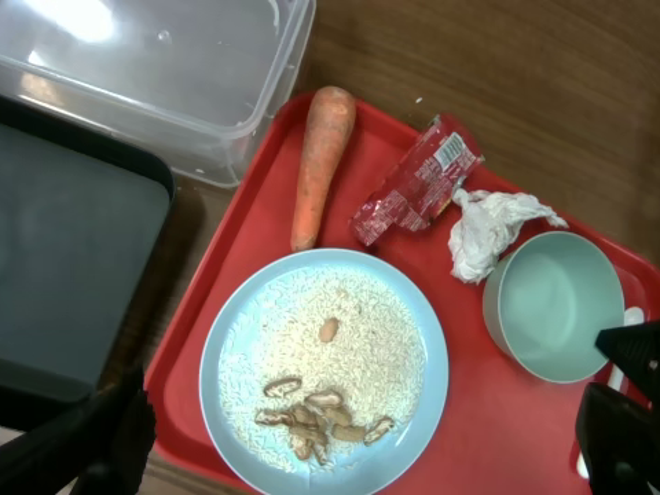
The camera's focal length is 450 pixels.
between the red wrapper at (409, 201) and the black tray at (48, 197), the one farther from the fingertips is the black tray.
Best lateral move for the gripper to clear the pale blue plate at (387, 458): left.
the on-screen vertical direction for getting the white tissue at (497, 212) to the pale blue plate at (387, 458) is down
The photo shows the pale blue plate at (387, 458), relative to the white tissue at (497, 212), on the left.
